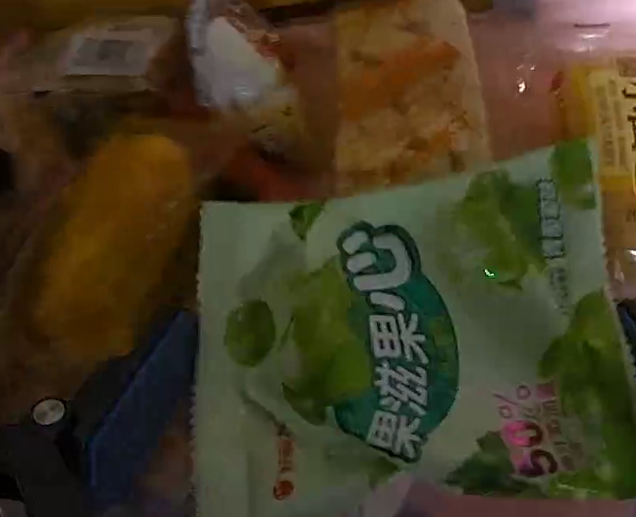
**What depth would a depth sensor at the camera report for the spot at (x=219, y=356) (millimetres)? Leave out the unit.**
114

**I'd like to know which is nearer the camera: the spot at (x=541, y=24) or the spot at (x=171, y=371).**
spot at (x=171, y=371)

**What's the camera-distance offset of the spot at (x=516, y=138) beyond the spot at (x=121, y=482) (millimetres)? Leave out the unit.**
63

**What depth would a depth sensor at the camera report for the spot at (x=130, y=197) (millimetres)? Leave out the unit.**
137

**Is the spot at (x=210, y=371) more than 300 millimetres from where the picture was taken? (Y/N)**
N

